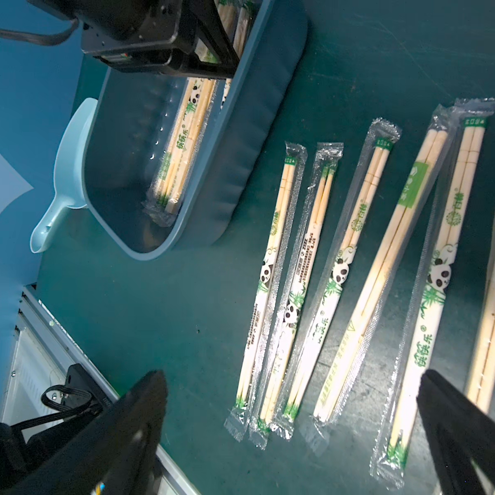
Q: Camera-to-solid green label at column 419, row 169 range? Measure in cm. Number only.
A: 17.7
Q: The solid green label at column 419, row 169 is the target. How far do I shift sideways and vertically to align? Measure in cm. Number only. Use signs: + is right and down.
A: 8.4, -4.5
